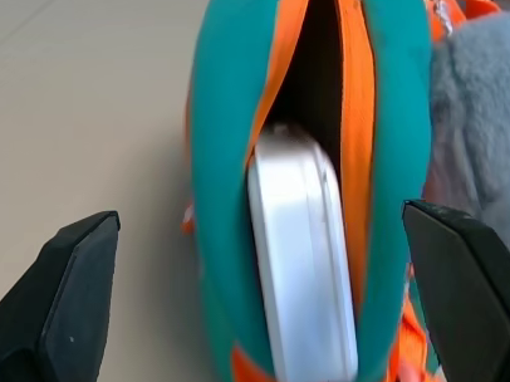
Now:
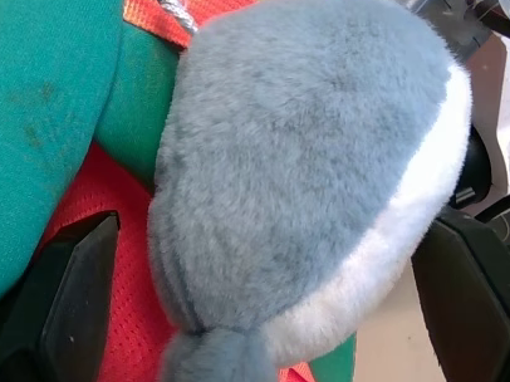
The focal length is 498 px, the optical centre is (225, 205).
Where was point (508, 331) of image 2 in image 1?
on the gripper
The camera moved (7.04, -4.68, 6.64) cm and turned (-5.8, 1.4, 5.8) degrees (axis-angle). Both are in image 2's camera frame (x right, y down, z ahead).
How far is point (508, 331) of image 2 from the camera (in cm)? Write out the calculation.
Match in image 1: it moves with the camera, so can't triangulate
Estimated depth: about 7.4 cm
